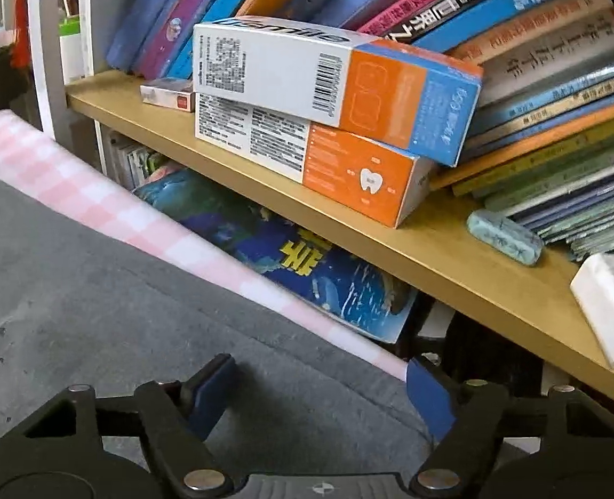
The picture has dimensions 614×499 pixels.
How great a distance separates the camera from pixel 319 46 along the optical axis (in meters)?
0.161

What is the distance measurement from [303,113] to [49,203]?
19.5 cm

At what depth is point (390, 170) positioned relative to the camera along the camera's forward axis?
0.572 feet

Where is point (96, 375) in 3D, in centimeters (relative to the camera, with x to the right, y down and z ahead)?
(-8.8, 5.1, 14.3)

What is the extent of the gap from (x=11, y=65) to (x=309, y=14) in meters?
0.473

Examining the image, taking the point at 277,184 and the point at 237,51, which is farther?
the point at 277,184

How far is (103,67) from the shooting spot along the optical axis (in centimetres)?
35.9

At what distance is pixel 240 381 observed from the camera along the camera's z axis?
0.487ft

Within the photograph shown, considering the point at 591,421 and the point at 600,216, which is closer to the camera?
the point at 591,421

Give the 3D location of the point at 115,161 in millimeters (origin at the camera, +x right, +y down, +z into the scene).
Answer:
(-203, -95, 382)

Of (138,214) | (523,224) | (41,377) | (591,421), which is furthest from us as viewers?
(138,214)

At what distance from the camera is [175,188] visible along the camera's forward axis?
0.325 meters

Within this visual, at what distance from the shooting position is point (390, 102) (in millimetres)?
160

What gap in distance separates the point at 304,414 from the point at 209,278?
3.69 inches

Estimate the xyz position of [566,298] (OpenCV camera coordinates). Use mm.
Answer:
(125, 22, 162)

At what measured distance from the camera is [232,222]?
312mm

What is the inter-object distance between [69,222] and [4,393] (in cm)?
11.8

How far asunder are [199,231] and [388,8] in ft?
0.686

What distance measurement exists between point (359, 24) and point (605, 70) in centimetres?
13.6

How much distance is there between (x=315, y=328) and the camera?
0.613 ft

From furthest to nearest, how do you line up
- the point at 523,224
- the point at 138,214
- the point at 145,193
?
the point at 145,193, the point at 138,214, the point at 523,224

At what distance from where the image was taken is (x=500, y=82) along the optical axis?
17.1 centimetres

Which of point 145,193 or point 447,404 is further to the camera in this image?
point 145,193
